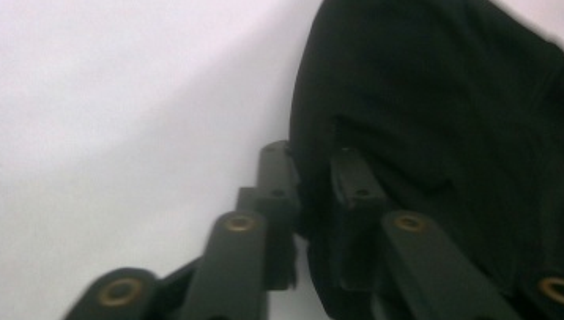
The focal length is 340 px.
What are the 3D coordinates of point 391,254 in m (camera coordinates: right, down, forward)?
(0.021, 0.018, 0.067)

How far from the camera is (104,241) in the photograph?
0.13 metres

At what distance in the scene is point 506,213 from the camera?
0.575ft

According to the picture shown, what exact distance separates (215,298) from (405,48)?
6.48 inches

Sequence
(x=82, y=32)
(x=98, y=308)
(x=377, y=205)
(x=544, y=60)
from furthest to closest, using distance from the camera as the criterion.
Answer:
(x=544, y=60)
(x=82, y=32)
(x=377, y=205)
(x=98, y=308)

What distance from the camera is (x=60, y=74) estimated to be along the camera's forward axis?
0.14 m

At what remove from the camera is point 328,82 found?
0.15m

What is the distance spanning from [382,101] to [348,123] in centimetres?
2.7

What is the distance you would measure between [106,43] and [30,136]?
50mm

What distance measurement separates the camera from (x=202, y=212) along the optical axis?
0.14 meters

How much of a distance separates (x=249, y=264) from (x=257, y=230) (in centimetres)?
1.0

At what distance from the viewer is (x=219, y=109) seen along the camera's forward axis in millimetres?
153

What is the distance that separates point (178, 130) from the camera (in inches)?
5.71

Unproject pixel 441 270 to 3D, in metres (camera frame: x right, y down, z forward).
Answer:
(0.027, 0.019, 0.059)

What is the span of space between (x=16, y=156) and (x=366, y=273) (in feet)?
0.43

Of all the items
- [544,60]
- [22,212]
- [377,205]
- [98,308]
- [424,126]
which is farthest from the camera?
[544,60]

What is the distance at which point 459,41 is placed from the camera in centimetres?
18.8

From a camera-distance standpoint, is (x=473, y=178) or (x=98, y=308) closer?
(x=98, y=308)

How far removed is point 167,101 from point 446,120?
138mm

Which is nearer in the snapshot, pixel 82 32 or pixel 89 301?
pixel 89 301

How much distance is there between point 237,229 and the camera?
71mm

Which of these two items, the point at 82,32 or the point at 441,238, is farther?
the point at 82,32

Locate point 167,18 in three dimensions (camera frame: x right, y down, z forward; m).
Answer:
(-0.054, -0.067, 0.156)
